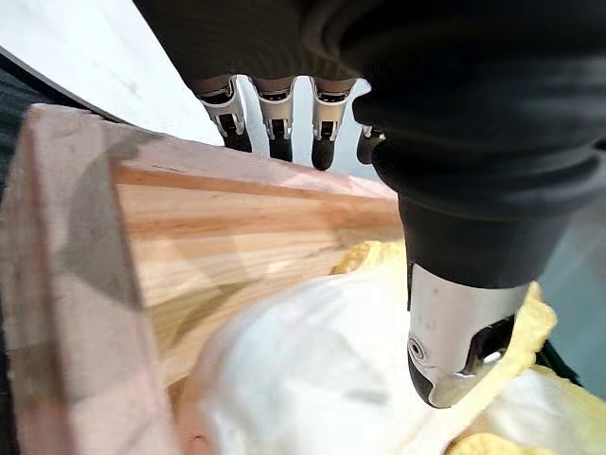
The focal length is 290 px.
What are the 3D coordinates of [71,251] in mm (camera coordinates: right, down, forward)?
(-58, 4, 69)

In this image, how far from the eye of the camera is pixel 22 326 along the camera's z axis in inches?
3.30

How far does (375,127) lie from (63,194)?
0.07 meters

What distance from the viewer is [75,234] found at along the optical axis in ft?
0.23

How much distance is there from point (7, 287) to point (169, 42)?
3.58 inches

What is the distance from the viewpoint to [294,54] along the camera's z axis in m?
0.08

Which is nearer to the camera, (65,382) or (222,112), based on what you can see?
(65,382)

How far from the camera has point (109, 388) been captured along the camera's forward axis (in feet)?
0.23

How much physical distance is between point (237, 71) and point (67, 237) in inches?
2.82

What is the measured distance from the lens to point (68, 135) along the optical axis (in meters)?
0.07

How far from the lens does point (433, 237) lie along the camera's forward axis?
62 millimetres

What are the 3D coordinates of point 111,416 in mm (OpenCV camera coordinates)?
(-48, 43, 68)

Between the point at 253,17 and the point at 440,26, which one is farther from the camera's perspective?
the point at 253,17

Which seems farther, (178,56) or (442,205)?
(178,56)

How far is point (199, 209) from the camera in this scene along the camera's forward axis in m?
0.12

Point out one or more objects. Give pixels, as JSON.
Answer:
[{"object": "cabbage", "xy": [312, 374]}]

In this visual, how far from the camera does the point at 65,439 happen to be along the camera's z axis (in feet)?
0.20

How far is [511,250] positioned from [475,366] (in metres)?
0.04
